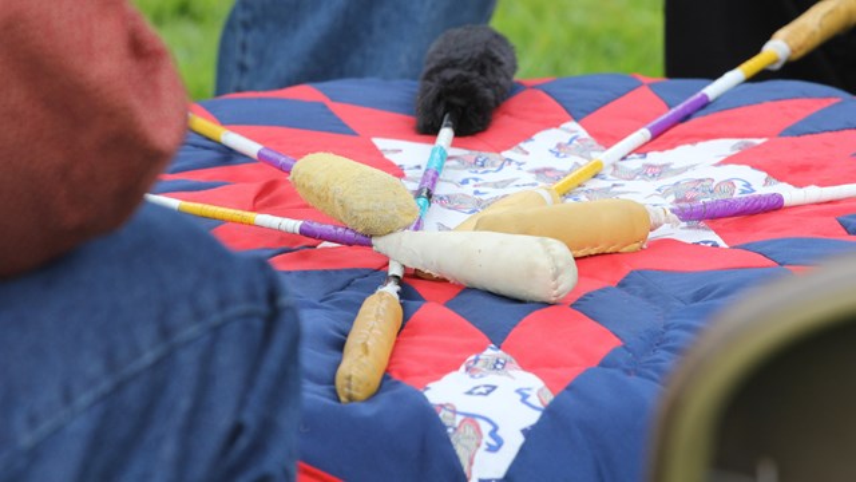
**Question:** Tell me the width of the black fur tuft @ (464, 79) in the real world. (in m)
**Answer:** Best guess: 0.11m.

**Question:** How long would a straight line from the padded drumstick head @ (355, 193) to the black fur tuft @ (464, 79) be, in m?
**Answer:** It comes to 0.51m.

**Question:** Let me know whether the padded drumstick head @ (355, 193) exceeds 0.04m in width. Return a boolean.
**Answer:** True

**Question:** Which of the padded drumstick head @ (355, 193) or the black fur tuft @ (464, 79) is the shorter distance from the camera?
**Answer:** The padded drumstick head is the nearer one.

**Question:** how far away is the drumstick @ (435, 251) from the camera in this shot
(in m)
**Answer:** It's about 1.87m away.

